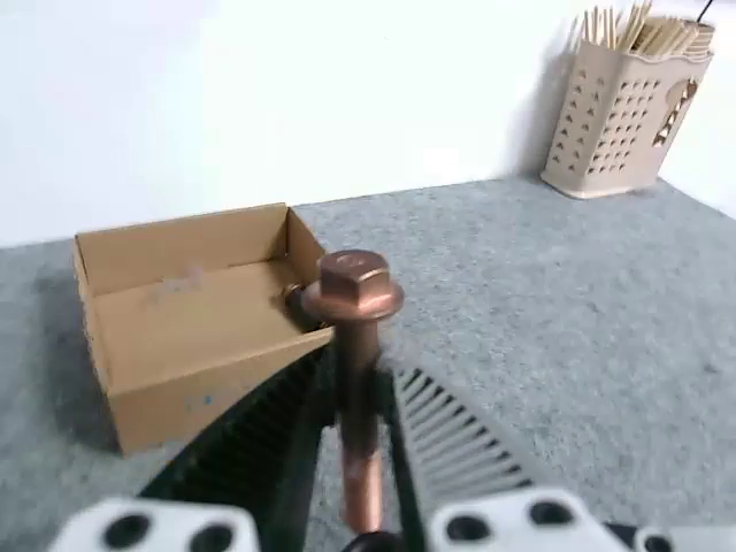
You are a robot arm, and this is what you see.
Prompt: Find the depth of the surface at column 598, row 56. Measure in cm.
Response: Roughly 55.1 cm.

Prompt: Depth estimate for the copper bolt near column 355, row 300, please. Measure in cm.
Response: Looks like 10.3 cm.

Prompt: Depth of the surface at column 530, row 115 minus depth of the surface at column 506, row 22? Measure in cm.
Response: The gap is 8.0 cm.

